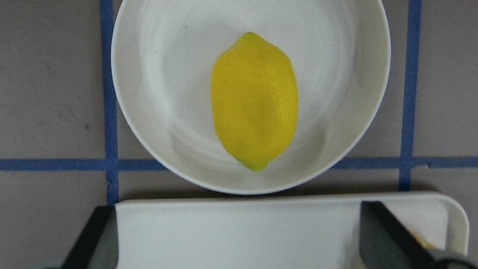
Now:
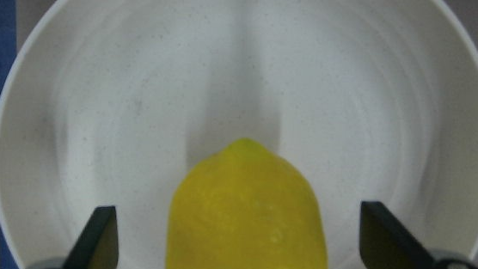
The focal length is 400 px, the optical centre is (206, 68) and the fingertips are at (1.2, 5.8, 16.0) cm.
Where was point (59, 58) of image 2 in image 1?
[142, 2]
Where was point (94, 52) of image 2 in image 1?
out of view
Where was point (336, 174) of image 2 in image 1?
[304, 60]
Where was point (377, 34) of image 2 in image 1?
out of view
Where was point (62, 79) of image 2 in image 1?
[143, 15]
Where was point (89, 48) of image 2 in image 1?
out of view
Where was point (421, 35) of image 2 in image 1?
out of view
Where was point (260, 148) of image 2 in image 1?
[257, 38]
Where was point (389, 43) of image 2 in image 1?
out of view
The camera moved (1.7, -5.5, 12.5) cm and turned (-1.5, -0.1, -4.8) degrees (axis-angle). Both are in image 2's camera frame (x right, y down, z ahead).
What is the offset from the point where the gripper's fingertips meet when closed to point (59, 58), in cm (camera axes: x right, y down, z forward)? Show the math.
In image 1: (142, 2)
Lens distortion: small
Without the rotation = (142, 2) rotated by (1.5, 0.1, 4.8) degrees = (149, -14)
Shift in x = 149 − 59 = 90 px
Pixels from centre = 149 − 206 = -57 px
Depth = (focal length × move right − pixels from centre × move ahead) / shift = (400 × 1.7 − (-57) × 12.5) / 90 = (680 − (-712.5)) / 90 = 1392.5 / 90 = 15.5 cm
Right of the camera = (x − centre x) × depth / focal length = (59 − 206) × 15.5 / 400 = -5.7 cm
Down from the camera = (y − centre y) × depth / focal length = (58 − 68) × 15.5 / 400 = -0.4 cm
Offset = (right, down, depth) − fingertips = (-5.7, -0.4, 15.5) − (1.2, 5.8, 16.0) = (-6.9, -6.2, -0.5) cm
Between the fingers? no
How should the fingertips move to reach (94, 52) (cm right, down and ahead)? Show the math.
In image 1: out of view, so can't triangulate
Estimated depth ≈ 16.4 cm
Right of the camera = (x − centre x) × depth / focal length = (94 − 206) × 16.4 / 400 = -4.6 cm
Down from the camera = (y − centre y) × depth / focal length = (52 − 68) × 16.4 / 400 = -0.7 cm
Offset = (right, down, depth) − fingertips = (-4.6, -0.7, 16.4) − (1.2, 5.8, 16.0) = (-5.8, -6.5, 0.4) cm
Between the fingers? no
